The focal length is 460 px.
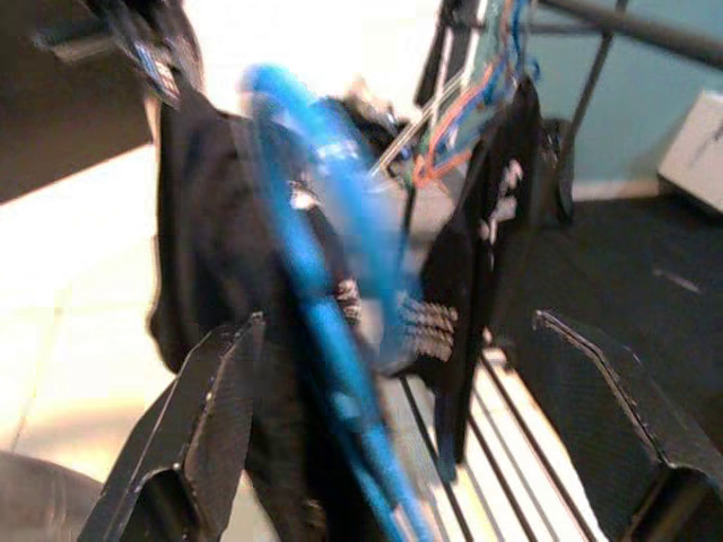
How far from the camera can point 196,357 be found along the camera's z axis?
8.8 cm

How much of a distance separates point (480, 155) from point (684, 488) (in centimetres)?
46.6

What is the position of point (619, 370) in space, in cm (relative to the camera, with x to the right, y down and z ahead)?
(4.7, 1.9, 8.2)

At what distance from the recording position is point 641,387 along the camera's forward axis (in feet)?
0.257

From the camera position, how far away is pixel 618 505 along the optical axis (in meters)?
0.079

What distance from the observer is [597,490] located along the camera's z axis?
8.4 centimetres

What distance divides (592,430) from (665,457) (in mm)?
18

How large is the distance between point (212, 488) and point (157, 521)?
0.010 metres

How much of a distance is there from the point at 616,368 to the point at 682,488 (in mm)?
21

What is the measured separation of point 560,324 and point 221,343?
0.073 metres

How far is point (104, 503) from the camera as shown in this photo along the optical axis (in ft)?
0.207

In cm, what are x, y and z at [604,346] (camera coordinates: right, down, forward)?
(4.8, 1.6, 9.0)

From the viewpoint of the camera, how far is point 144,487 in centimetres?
6.5

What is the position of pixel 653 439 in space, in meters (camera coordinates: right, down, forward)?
(0.045, 0.027, 0.070)

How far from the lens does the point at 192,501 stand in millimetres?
70

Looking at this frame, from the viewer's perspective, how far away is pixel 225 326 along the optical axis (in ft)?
0.325

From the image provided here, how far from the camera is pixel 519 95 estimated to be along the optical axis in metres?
0.495
